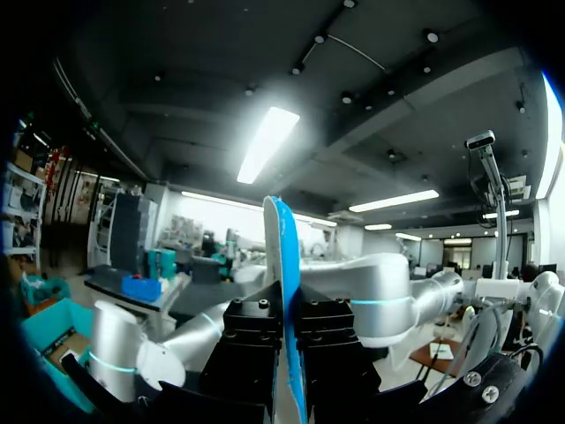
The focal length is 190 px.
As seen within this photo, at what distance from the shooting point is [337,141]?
2284mm

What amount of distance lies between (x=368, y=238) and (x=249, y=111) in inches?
186.61

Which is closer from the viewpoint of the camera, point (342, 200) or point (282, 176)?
point (282, 176)

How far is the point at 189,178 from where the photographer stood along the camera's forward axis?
462.9 cm

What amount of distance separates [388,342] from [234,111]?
295.8 cm

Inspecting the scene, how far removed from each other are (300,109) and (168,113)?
6.900ft

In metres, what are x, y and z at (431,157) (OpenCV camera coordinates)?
(2.502, -1.035, 2.418)

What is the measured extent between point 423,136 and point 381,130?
68.4cm

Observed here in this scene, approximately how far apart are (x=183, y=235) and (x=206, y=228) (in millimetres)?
730

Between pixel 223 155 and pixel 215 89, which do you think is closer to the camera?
pixel 215 89

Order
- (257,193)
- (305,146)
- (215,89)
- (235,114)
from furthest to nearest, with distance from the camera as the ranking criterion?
(257,193) > (305,146) > (235,114) > (215,89)

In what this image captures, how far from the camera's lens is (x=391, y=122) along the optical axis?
160.7 centimetres

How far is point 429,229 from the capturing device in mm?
4950

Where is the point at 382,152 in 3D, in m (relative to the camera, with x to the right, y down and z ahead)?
(1.619, -1.102, 2.752)

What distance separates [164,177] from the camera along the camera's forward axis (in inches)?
175.35

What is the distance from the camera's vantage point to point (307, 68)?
153.2cm

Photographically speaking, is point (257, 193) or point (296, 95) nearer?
point (296, 95)

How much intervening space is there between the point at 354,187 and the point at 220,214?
358.0cm

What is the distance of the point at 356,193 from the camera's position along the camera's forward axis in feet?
14.456

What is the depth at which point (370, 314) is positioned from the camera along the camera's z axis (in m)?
0.291

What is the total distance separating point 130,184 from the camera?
4.090 m

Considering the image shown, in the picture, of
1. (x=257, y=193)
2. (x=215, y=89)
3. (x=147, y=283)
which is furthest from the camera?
(x=257, y=193)

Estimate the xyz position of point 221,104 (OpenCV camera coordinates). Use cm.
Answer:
(-96.9, -163.9, 224.2)
